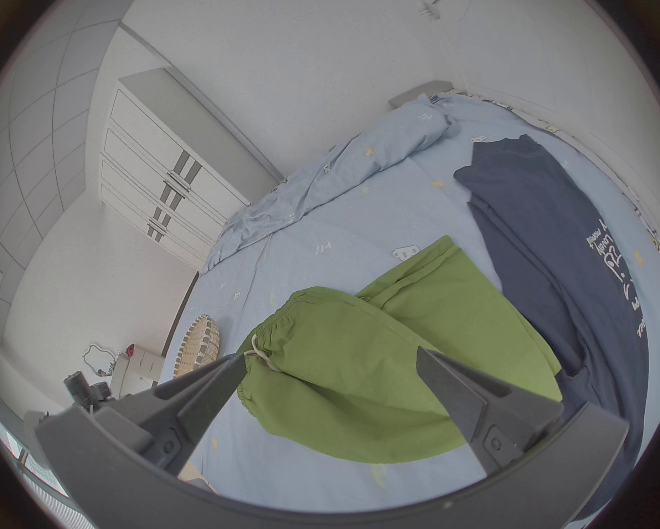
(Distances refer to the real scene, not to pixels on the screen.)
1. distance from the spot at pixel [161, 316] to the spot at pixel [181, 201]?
205.7 centimetres
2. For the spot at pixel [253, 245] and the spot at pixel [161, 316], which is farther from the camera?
The spot at pixel [161, 316]
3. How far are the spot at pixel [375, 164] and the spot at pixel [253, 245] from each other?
62.9 centimetres
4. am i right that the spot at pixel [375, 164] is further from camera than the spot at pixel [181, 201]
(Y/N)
N
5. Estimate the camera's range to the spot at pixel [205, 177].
113.0 centimetres
